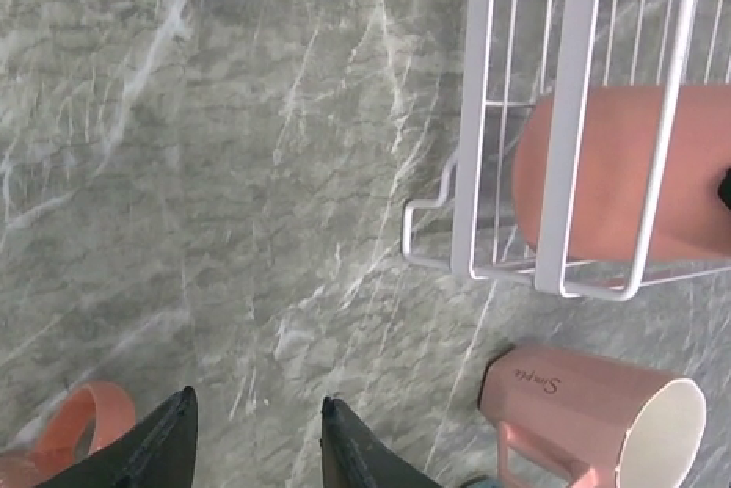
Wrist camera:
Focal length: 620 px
| gripper lateral delta to the pale pink mug seen at (x=615, y=426) (cm; count left as positive) | -18.2 |
| fingertips to the pale pink mug seen at (x=615, y=426) along approach axis (cm) | 9.1 |
| gripper advance to level with the dish rack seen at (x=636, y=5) (cm) | 35.4 |
| side shift to align with the dish rack (cm; positive means left) | -23.9 |
